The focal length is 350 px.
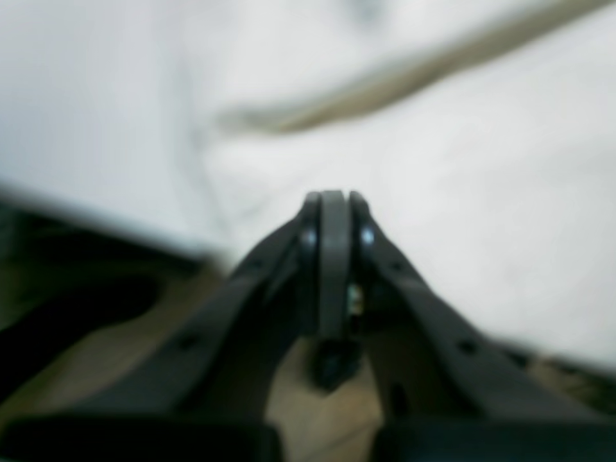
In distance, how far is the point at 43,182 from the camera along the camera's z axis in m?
0.129

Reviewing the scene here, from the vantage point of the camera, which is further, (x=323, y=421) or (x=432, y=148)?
(x=323, y=421)

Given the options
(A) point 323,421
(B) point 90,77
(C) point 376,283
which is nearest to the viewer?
(C) point 376,283

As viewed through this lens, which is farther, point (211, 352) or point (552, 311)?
point (552, 311)

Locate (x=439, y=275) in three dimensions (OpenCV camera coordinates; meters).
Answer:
(0.058, 0.019, 0.149)

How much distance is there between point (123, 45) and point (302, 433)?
111.6cm

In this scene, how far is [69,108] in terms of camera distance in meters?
0.124

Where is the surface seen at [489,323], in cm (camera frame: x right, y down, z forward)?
(8.4, 4.3, 15.6)

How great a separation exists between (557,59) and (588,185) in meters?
0.054

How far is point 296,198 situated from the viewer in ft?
0.446

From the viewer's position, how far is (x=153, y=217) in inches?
5.31

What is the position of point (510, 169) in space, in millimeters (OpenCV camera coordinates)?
(84, -26, 139)

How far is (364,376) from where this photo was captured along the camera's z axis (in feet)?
3.277

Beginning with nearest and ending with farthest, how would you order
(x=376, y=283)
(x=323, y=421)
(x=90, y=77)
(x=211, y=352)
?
(x=211, y=352), (x=376, y=283), (x=90, y=77), (x=323, y=421)

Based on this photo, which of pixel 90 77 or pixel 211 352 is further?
pixel 90 77

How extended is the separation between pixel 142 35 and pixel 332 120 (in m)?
0.070

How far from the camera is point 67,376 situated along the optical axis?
3.000 feet

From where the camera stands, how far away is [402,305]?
0.074m

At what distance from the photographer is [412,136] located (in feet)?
0.439

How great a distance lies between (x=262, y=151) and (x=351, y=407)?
1051mm

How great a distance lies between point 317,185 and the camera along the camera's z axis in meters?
0.135

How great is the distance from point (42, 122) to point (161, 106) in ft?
0.133

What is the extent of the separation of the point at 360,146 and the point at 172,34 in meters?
0.076
